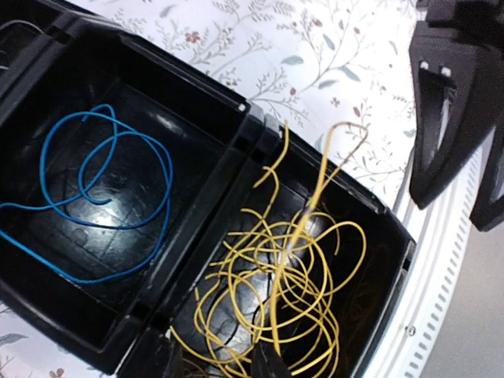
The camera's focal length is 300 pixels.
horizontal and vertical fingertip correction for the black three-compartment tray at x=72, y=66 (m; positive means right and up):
-0.08, 0.09
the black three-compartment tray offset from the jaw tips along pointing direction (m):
0.10
